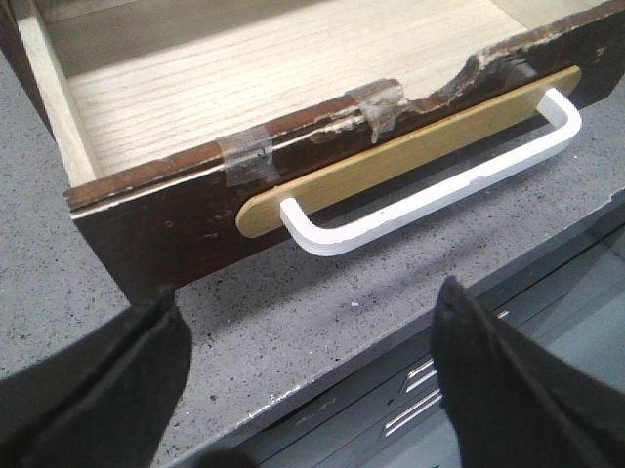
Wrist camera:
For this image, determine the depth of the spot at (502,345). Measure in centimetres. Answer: approx. 8.5 centimetres
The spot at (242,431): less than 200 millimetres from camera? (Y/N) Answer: N
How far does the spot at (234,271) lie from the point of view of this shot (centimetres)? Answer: approx. 36.2 centimetres
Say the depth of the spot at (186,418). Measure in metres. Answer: approx. 0.301 metres
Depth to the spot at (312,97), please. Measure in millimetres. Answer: approx. 292 millimetres
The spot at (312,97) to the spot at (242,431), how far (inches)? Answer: approx. 8.5 inches
